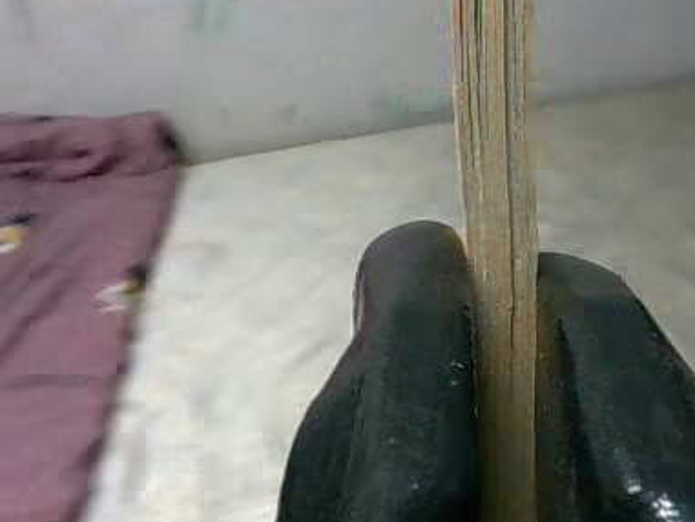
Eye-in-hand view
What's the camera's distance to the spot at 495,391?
roughly 82 mm
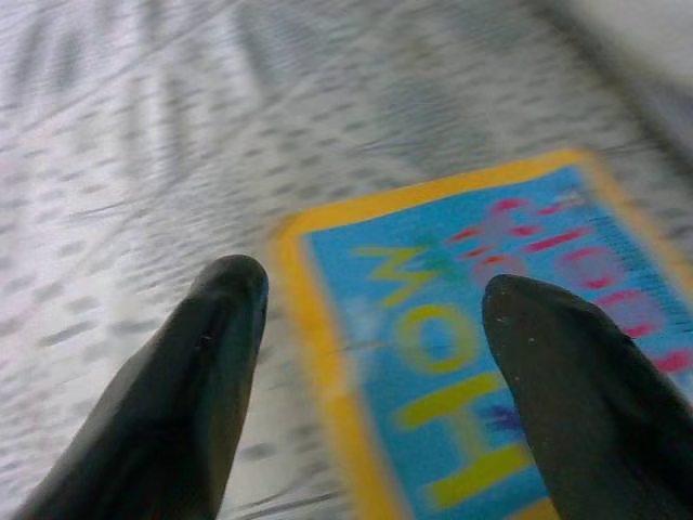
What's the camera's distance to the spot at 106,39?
roughly 286 mm
